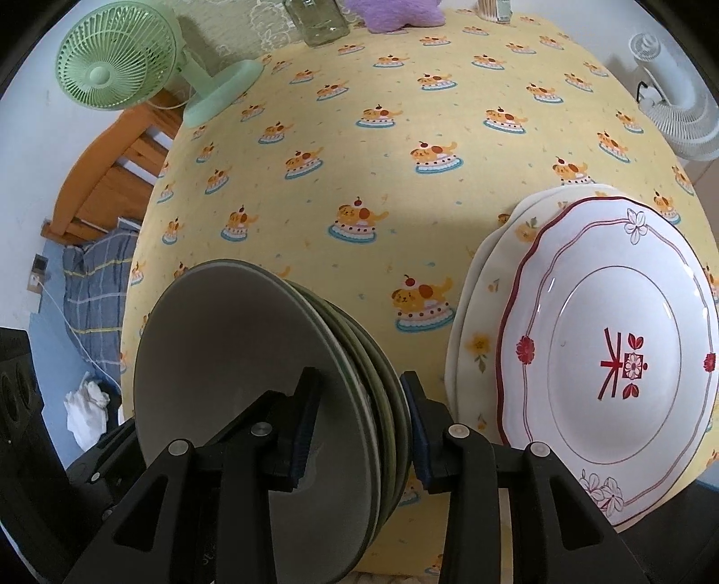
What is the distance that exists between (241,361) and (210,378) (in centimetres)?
2.1

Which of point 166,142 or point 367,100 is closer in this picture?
point 367,100

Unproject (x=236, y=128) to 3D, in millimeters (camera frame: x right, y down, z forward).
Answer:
(-157, -232, 278)

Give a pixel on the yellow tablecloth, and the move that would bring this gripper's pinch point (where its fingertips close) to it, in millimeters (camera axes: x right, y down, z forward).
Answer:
[359,188], offset (1, -128, 69)

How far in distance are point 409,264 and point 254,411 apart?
0.126m

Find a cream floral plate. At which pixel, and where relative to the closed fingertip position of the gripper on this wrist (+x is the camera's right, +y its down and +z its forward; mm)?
(476,324), offset (53, -29, -11)

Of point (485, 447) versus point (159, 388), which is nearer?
point (485, 447)

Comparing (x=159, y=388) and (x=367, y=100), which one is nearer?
(x=159, y=388)

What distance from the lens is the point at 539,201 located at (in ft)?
0.386

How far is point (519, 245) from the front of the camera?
0.117m

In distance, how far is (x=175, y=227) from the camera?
266mm

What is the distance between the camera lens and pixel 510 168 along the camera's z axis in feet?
0.544

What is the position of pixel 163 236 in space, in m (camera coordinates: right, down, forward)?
(-0.237, -0.087, 0.271)

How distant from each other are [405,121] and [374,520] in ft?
0.880

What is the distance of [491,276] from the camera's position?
0.120 meters

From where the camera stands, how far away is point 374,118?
21.2 centimetres

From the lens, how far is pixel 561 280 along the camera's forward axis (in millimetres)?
108

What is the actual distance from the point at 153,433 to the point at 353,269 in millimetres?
160

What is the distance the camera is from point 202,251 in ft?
0.787
